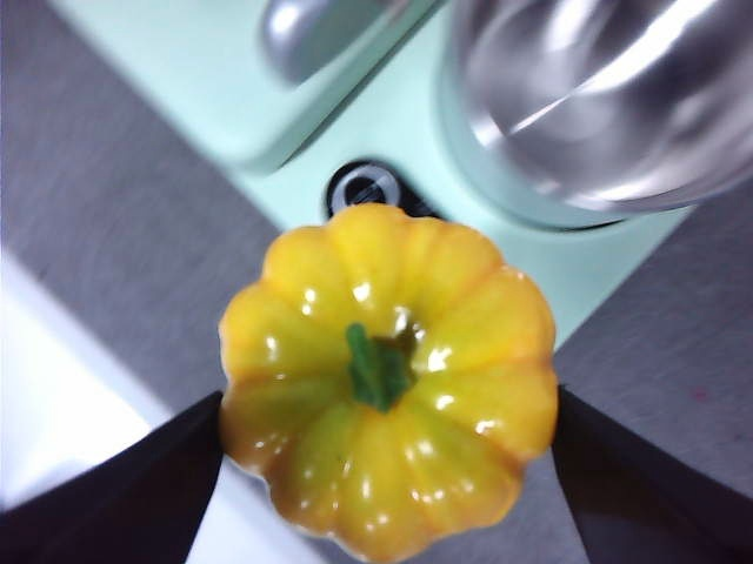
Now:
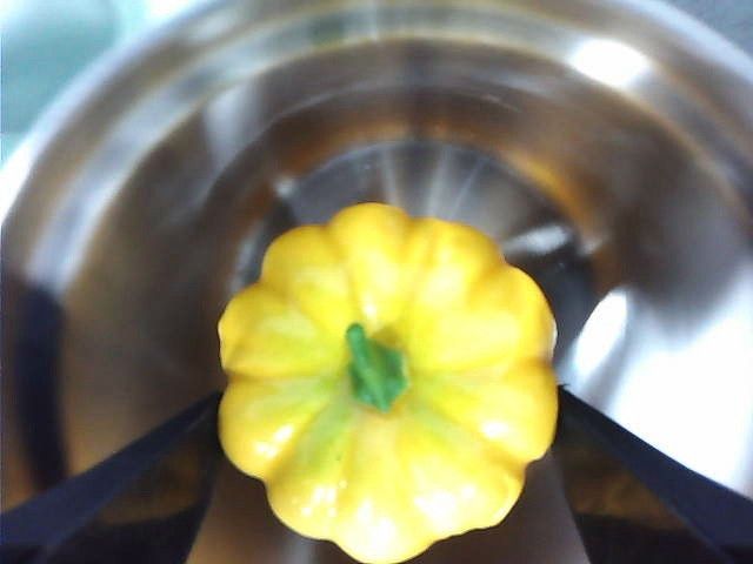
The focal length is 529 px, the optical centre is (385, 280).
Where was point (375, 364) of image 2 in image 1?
moved
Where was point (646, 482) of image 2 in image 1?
on the gripper
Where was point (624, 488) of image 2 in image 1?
on the gripper
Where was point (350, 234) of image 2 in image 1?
moved
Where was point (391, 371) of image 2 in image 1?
moved
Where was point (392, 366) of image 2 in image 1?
moved
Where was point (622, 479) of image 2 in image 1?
on the gripper
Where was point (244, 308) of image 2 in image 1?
moved
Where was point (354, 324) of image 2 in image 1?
moved
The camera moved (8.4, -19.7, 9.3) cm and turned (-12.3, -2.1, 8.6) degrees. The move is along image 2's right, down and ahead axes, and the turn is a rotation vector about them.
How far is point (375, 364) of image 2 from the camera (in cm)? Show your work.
In image 1: it moved, so can't triangulate
Depth by eye ≈ 9.5 cm
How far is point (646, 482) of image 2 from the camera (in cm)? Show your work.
In image 1: it moves with the camera, so can't triangulate
Depth by eye ≈ 8.2 cm
